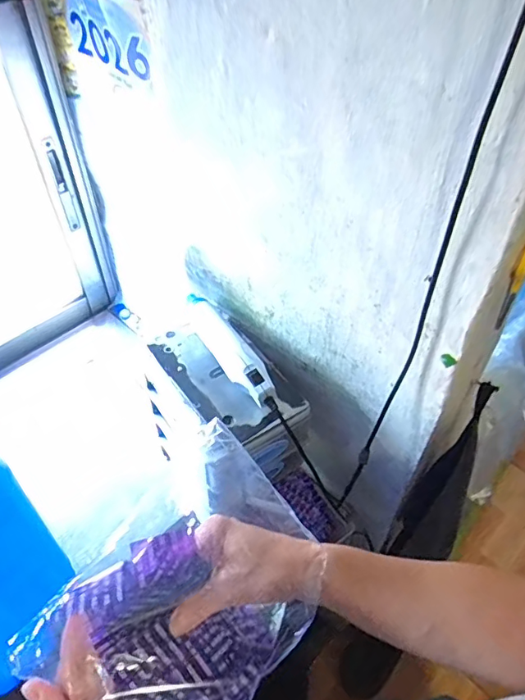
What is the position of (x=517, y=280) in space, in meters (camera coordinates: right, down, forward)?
(0.230, -0.063, 0.453)

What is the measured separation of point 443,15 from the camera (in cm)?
32.9

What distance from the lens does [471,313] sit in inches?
17.51

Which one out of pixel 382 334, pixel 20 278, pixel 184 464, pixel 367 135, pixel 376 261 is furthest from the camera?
pixel 20 278

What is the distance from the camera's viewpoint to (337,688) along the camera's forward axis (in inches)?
49.45

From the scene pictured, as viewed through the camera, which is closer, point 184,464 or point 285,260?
point 285,260

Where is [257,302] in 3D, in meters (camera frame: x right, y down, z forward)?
(-0.006, -0.066, 0.685)

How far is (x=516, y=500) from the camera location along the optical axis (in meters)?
1.635

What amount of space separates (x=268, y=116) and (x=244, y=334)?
345 mm

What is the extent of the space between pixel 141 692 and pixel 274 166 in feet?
1.586

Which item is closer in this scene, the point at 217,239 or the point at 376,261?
the point at 376,261

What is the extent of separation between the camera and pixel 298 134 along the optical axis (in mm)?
474

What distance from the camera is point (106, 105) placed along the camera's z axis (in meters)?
0.799

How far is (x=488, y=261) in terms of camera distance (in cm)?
40.3

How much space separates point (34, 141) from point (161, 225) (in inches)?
10.96

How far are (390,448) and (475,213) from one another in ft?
1.163

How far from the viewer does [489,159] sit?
14.01 inches

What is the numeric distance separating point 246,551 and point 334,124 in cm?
36.2

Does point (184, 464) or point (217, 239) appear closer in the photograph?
point (217, 239)

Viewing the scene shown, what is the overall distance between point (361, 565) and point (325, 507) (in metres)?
0.335

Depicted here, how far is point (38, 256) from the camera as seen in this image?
40.17 inches

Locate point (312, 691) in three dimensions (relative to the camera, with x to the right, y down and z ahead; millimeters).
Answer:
(124, 853, 1254)

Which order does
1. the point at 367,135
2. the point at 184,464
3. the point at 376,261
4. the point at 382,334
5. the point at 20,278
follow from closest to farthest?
the point at 367,135 < the point at 376,261 < the point at 382,334 < the point at 184,464 < the point at 20,278
